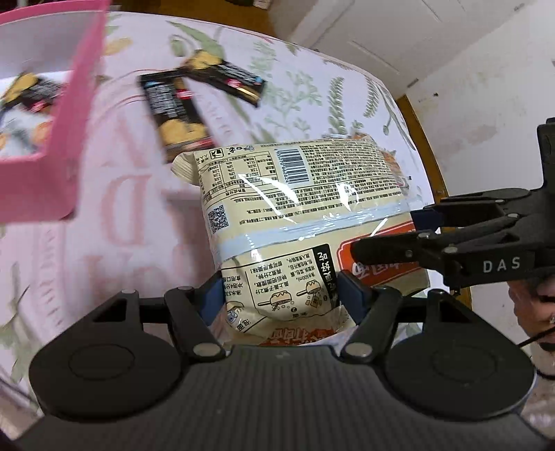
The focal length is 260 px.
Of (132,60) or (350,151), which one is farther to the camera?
(132,60)

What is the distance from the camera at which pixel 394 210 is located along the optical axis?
0.163 metres

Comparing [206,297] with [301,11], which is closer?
[206,297]

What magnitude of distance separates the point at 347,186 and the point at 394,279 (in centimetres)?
6.7

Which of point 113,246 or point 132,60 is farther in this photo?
point 132,60

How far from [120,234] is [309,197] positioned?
0.182 m

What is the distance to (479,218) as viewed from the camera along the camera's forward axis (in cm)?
14.1

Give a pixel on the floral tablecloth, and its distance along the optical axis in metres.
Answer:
(114, 222), 0.211 metres

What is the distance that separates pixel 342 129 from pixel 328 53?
1.158 m

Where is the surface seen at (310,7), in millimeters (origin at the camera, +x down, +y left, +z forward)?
(-1043, -142, 981)

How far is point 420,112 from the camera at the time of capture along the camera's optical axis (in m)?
1.595

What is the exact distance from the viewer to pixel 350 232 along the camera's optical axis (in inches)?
5.92

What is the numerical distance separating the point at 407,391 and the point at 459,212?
0.156 meters

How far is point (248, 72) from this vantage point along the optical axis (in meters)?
0.344

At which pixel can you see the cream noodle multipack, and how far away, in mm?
(298, 204), 145 mm

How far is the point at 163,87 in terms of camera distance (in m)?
0.274

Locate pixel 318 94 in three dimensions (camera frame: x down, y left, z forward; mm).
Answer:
(-221, -66, 432)

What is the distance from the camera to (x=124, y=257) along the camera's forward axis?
20.6cm

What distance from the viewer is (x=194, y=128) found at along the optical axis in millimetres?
276
